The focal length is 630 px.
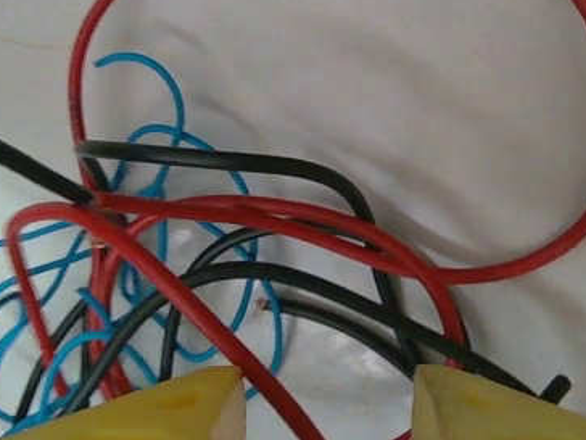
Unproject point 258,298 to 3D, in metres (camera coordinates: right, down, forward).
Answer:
(-0.008, 0.018, 0.152)

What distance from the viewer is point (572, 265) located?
12.0 centimetres

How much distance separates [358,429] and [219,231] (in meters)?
0.056

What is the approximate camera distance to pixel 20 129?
0.173 meters

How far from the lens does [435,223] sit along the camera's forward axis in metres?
0.130

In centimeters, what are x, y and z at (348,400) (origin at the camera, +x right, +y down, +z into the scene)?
(1.3, 4.1, 14.9)

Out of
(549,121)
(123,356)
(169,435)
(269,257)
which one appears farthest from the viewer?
(123,356)

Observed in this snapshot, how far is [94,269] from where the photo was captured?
0.529ft

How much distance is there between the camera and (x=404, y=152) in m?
0.129

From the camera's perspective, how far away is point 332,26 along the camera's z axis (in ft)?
0.424

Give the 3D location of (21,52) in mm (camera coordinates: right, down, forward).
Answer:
(-72, -44, 167)

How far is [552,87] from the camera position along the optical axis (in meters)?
0.114

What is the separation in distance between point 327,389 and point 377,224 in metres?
0.042

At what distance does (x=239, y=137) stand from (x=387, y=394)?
2.63 inches

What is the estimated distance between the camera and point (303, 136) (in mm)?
138

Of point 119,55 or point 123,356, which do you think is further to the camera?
point 123,356

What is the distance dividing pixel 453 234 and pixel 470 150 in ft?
0.058

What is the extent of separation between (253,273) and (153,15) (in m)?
0.065

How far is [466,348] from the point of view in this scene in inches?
4.92

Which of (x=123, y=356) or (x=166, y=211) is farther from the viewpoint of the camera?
(x=123, y=356)

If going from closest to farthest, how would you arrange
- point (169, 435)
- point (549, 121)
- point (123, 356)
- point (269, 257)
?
point (169, 435)
point (549, 121)
point (269, 257)
point (123, 356)

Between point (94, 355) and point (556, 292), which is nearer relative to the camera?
point (556, 292)

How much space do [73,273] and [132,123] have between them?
47mm
